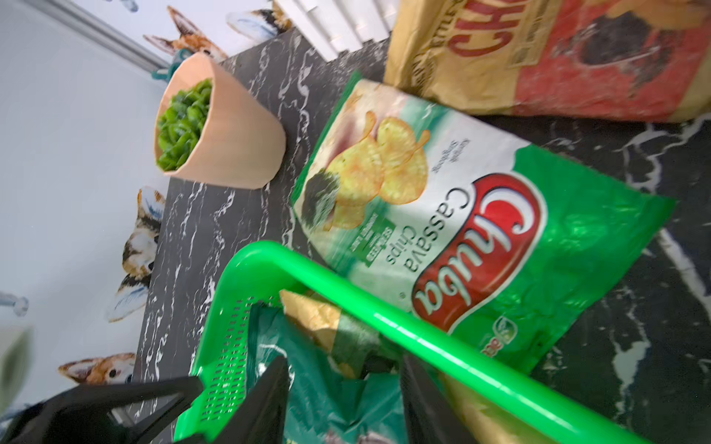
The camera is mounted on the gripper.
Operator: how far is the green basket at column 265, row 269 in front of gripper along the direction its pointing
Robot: 5.3 inches.
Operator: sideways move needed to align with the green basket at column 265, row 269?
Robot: Left by 3.1 inches.
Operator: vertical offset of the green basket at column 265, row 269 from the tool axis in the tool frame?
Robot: Down by 2.2 inches.
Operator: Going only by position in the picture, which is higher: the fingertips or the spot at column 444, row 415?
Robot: The fingertips.
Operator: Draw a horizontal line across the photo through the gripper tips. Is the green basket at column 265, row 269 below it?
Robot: No.
